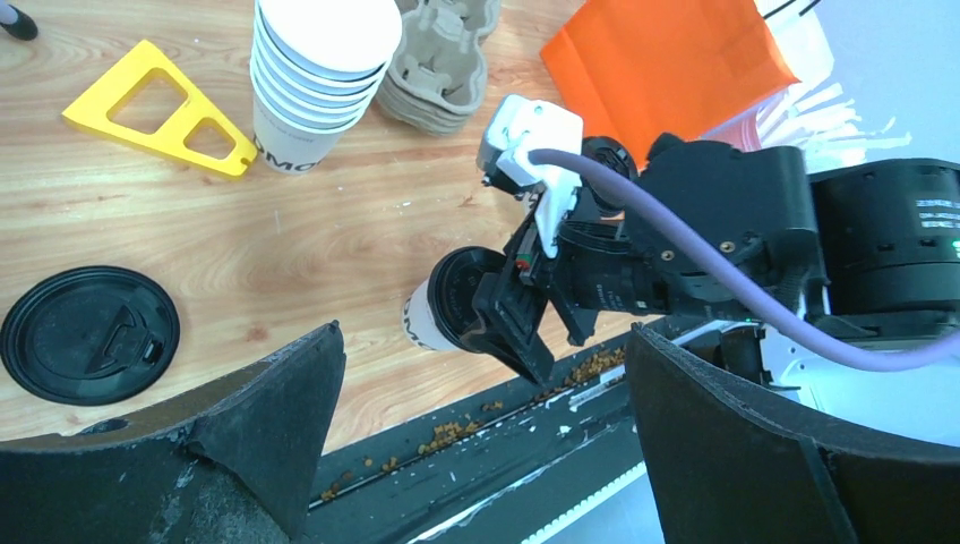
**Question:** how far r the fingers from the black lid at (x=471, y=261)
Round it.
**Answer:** 10 in.

